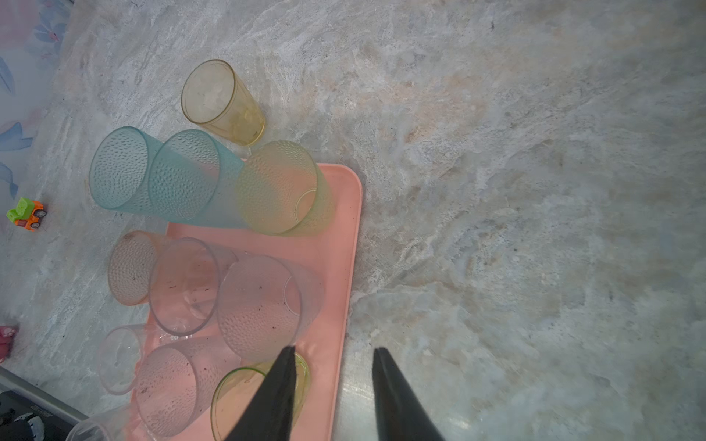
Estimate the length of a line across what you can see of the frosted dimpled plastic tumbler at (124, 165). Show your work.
True size ~ 8.0 cm
Endpoints: (121, 211), (128, 126)
Size in pixels = sqrt((128 - 121)**2 + (211 - 126)**2) = 85 px
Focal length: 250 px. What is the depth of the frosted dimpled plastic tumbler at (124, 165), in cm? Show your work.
Distance = focal length * true size / size in pixels = 250 * 8.0 / 85 = 23.5 cm
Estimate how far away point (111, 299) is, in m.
0.38
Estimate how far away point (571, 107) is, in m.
0.25
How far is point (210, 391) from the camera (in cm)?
23.6
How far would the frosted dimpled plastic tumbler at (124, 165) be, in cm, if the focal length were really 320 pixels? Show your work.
Distance = focal length * true size / size in pixels = 320 * 8.0 / 85 = 30.1 cm
